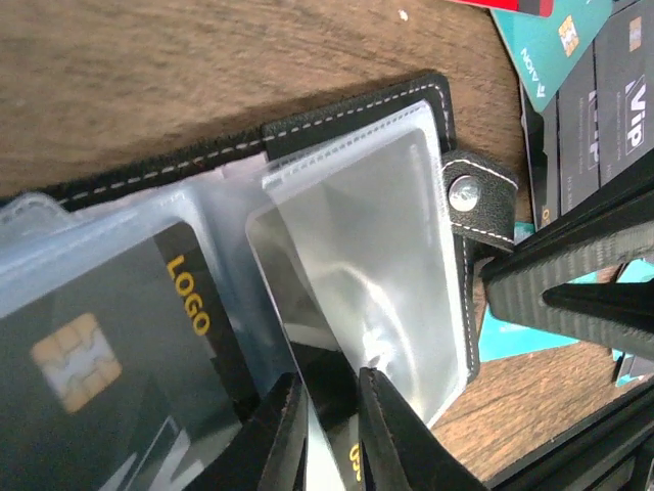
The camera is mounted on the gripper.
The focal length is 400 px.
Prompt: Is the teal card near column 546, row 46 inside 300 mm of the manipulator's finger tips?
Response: yes

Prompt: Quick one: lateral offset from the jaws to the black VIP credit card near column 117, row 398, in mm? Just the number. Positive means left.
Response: +34

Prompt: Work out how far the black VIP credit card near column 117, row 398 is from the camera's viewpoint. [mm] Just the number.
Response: 63

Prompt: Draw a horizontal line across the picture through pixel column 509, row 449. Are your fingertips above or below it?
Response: above

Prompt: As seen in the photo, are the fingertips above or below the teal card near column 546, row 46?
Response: below

